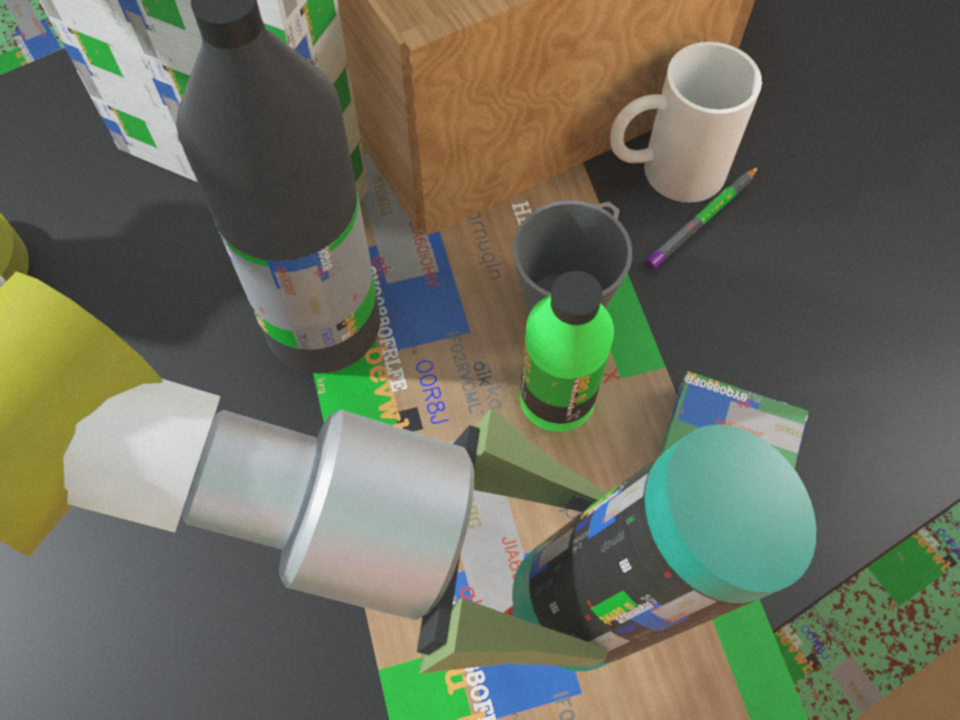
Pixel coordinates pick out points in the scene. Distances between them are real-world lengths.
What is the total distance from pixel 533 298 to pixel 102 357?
35.7cm

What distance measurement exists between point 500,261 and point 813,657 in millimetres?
1063

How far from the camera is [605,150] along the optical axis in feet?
2.573

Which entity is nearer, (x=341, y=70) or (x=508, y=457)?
(x=508, y=457)

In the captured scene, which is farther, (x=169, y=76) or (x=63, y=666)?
(x=169, y=76)

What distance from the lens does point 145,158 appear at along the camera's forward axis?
2.549ft

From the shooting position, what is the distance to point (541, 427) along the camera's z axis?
67.5 cm

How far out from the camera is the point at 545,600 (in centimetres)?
42.0

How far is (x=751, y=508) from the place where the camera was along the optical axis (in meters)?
0.349

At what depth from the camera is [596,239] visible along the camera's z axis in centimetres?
68.7

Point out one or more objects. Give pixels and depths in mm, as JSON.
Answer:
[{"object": "bottle", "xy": [672, 546], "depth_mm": 336}]

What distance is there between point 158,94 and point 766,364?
19.15 inches

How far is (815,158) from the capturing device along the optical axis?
78.3cm

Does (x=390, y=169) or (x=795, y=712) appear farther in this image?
(x=390, y=169)

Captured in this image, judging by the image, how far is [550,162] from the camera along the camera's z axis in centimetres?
75.5

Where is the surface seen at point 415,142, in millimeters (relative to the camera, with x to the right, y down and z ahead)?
(-45, -151, 652)

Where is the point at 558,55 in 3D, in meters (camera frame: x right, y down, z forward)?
(0.054, -0.210, 0.647)

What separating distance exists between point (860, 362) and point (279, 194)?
17.62 inches
